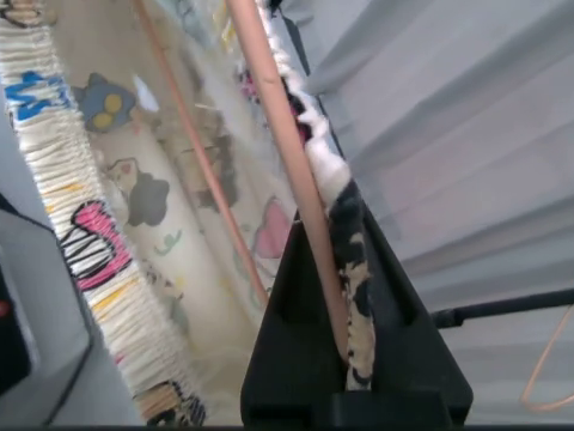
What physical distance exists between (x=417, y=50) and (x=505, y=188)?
49.7 cm

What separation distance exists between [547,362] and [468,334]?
0.751ft

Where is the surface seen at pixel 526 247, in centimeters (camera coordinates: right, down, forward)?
(67.3, 8.9, 105.9)

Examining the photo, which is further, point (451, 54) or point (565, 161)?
point (451, 54)

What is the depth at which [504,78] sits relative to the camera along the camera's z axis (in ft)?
3.292

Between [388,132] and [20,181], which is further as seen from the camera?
[388,132]

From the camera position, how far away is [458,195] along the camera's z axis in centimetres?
119.4

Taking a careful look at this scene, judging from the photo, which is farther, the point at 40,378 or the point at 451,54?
the point at 451,54

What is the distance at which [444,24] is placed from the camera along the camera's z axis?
1096 mm

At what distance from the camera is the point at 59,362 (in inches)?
28.27

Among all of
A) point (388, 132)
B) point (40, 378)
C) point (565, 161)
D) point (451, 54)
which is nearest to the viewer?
point (40, 378)

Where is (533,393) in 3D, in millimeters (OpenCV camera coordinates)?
(717, 516, 1090)

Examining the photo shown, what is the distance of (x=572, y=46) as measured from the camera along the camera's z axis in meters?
0.866

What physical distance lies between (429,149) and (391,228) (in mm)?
333

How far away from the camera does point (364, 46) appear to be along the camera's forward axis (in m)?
1.345

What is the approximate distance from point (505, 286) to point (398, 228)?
16.22 inches

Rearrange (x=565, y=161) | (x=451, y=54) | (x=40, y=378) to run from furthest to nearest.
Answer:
(x=451, y=54), (x=565, y=161), (x=40, y=378)

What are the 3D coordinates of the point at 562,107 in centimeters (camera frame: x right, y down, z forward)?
(66.8, -26.2, 90.9)

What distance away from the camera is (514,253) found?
1089 millimetres

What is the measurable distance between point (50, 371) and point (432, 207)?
1131 millimetres

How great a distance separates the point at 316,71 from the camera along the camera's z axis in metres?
1.517

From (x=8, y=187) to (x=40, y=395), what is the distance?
538mm

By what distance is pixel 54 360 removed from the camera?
715 mm
